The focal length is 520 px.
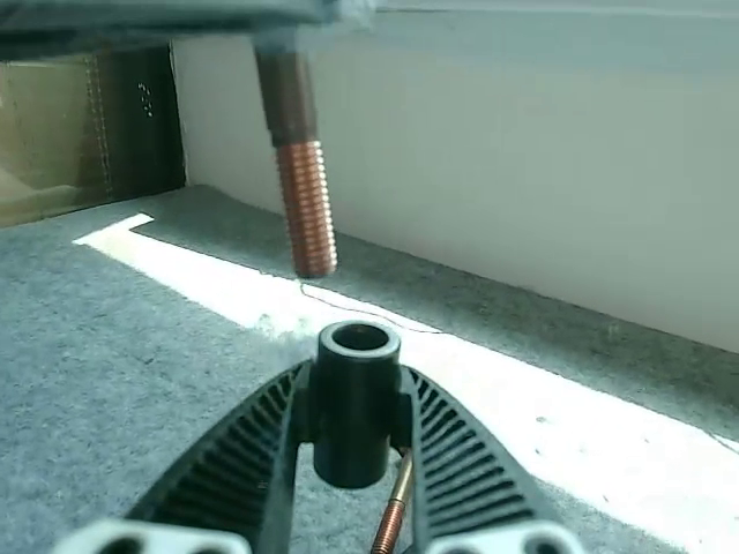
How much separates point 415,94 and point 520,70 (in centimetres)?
10.6

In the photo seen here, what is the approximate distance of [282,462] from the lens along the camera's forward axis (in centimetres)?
9.3

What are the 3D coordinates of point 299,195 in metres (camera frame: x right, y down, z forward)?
(-0.017, -0.017, 0.107)

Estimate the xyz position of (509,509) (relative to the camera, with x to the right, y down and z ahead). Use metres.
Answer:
(0.020, 0.036, 0.081)

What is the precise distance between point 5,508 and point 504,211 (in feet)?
1.388

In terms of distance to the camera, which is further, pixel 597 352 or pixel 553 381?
pixel 597 352

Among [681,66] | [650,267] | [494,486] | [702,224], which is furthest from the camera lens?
[650,267]

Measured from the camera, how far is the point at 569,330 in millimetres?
438

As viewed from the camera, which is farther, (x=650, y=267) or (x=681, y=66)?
(x=650, y=267)

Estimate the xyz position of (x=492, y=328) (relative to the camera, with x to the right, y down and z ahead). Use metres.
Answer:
(0.092, 0.042, 0.437)

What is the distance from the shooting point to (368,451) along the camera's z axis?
113mm

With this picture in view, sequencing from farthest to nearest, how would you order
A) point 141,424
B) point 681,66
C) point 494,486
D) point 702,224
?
point 702,224
point 681,66
point 141,424
point 494,486

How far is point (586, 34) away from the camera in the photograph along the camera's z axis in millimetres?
401

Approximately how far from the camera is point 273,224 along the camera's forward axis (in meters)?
0.635

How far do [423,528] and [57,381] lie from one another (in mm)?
353

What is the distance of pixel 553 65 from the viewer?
1.389 feet

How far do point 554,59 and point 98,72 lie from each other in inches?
21.74

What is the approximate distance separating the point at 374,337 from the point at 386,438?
22 mm

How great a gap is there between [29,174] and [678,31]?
0.722 m

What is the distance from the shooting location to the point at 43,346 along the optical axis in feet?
1.258

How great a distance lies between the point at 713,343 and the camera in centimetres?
42.6

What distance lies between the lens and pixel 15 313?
1.394ft

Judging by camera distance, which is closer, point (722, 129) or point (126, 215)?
point (722, 129)
